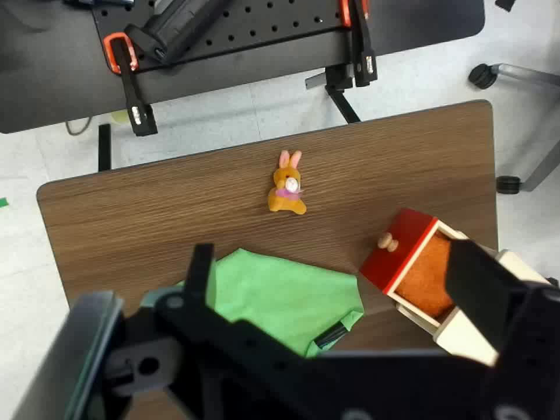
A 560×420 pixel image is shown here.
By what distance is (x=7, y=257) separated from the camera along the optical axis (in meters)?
1.202

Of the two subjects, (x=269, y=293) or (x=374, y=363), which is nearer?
(x=374, y=363)

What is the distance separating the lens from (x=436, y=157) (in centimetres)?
59.1

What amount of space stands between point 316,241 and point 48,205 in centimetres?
34.5

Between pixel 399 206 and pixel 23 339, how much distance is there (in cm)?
121.1

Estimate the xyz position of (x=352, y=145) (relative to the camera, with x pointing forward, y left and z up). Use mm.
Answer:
(568, -94, 85)

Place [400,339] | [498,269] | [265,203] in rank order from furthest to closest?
[400,339] → [265,203] → [498,269]

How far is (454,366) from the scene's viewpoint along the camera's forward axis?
0.094 m

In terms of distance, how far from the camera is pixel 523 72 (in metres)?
1.228

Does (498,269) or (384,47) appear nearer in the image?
(498,269)

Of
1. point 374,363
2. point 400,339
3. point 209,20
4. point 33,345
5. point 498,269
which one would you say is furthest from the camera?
point 33,345

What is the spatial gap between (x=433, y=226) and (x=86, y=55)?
0.457m

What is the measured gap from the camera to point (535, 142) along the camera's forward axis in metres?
1.388

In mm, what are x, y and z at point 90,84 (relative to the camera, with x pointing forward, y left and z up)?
(505, 227, 150)

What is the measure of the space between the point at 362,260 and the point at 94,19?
0.454 m

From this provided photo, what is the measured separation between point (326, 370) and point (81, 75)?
20.50 inches

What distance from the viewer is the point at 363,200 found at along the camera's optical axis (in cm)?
58.8

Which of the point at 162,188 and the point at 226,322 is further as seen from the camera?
the point at 162,188

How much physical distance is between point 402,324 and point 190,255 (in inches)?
13.05

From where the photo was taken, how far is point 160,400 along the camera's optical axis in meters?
0.596

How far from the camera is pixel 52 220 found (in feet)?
1.703

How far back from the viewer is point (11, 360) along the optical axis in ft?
4.139

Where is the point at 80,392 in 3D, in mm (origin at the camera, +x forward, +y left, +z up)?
(80, 38, -35)
